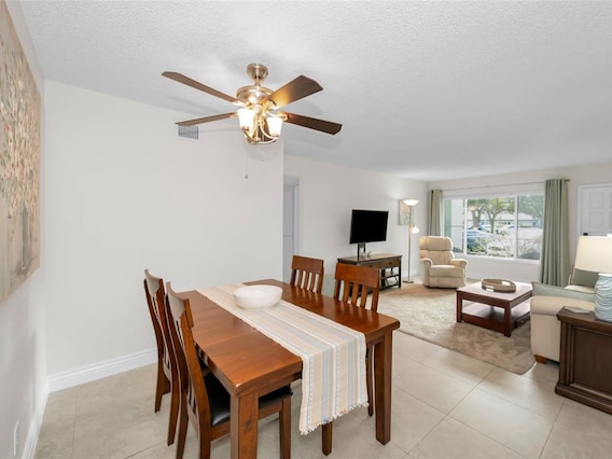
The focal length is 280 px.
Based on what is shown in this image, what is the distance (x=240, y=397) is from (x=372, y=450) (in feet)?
3.49

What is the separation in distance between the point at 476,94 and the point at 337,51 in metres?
1.35

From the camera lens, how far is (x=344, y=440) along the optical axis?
172cm

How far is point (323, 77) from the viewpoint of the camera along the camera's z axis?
6.90 feet

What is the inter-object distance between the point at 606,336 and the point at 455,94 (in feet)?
6.96

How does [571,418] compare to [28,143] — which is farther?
[571,418]

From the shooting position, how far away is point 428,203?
24.1ft

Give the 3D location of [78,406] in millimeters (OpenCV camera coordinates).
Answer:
(-1630, 1270, 2079)

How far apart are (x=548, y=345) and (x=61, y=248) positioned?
4.23m

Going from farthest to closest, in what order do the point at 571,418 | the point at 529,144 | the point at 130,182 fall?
the point at 529,144 > the point at 130,182 > the point at 571,418

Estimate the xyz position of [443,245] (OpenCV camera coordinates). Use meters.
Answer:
(2.89, 0.33, 5.88)

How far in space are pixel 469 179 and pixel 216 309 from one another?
21.9 ft

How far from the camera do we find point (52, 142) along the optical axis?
2.23 m

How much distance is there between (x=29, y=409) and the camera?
5.56 ft

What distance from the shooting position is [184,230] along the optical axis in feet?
9.20

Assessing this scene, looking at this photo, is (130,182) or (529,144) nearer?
(130,182)

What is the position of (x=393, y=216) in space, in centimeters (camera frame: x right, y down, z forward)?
(203, -31, 648)

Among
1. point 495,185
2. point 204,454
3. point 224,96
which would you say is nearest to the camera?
point 204,454

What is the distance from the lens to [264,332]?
4.86 feet

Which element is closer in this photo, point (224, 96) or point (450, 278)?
point (224, 96)

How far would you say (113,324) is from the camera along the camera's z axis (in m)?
2.51

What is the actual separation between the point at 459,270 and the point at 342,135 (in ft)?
11.6

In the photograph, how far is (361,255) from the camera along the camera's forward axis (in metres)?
5.44
